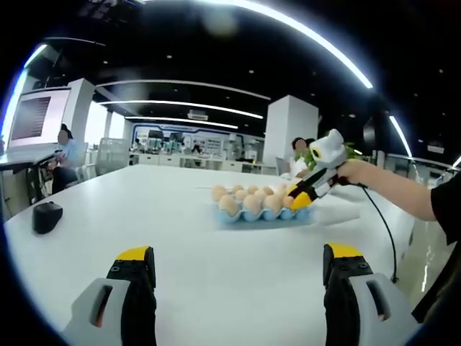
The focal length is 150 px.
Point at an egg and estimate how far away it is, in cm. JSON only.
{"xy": [227, 205], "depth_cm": 28.5}
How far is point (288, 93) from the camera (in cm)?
332.6
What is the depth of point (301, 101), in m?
3.326
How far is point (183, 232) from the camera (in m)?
0.237
